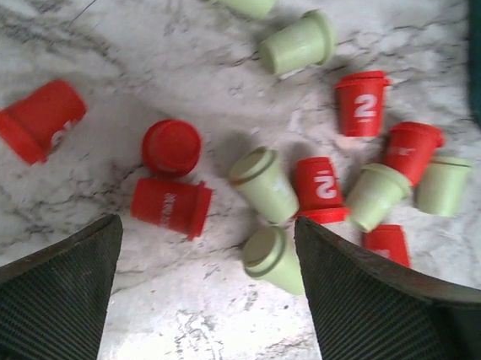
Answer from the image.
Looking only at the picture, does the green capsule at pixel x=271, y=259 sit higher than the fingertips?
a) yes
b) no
b)
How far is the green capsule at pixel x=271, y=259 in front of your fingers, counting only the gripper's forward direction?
0.6 centimeters
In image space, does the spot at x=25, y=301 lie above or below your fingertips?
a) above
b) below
b)
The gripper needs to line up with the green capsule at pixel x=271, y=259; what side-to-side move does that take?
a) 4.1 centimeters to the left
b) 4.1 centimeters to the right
b)
